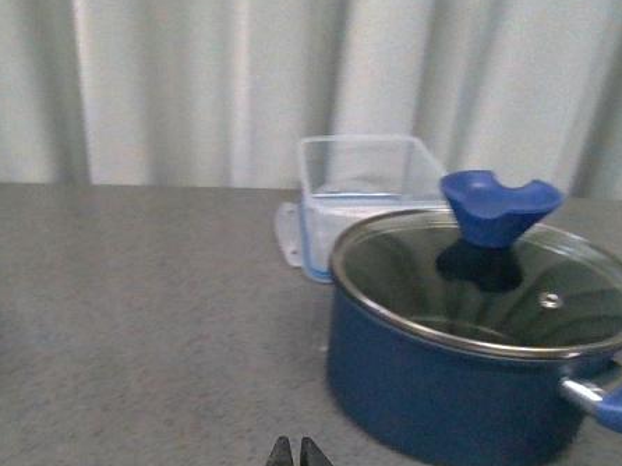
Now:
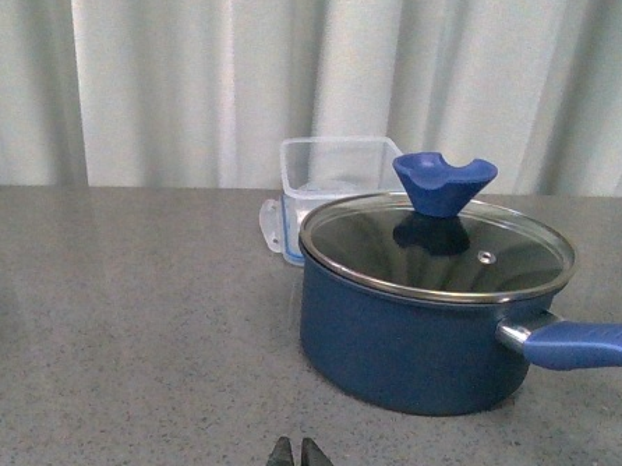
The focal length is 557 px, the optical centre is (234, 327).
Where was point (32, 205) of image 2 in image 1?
[32, 207]
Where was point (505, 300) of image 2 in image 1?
[573, 355]
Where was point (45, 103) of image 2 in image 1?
[45, 96]
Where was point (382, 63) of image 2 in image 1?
[410, 55]
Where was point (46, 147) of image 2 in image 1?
[47, 142]
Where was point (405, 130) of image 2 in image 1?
[431, 125]
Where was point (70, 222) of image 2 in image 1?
[72, 227]
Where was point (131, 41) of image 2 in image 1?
[138, 29]
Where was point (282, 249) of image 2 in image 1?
[302, 262]
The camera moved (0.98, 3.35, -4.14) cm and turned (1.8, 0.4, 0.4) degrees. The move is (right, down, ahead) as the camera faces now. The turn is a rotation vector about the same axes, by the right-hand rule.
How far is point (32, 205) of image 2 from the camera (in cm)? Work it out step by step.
In image 1: (32, 207)
Lens distortion: small
Without the rotation = (32, 207) rotated by (-1.8, -0.4, -0.4) degrees = (28, 226)
Parallax in y = 226 - 205 = 21 px
Pixels from centre = 226 - 327 = -101 px
Depth = (focal length · move down - pixels from centre · move ahead) / parallax = (557 · 3.35 - (-101) · (-4.14)) / 21 = (1865.95 - 418.14) / 21 = 1447.81 / 21 = 68.9 cm
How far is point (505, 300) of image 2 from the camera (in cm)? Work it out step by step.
In image 1: (573, 355)
Lens distortion: small
Without the rotation = (573, 355) rotated by (-1.8, -0.4, -0.4) degrees = (569, 370)
Parallax in y = 370 - 300 = 70 px
Pixels from centre = 370 - 327 = 43 px
Depth = (focal length · move down - pixels from centre · move ahead) / parallax = (557 · 3.35 - 43 · (-4.14)) / 70 = (1865.95 - (-178.02)) / 70 = 2043.97 / 70 = 29.2 cm
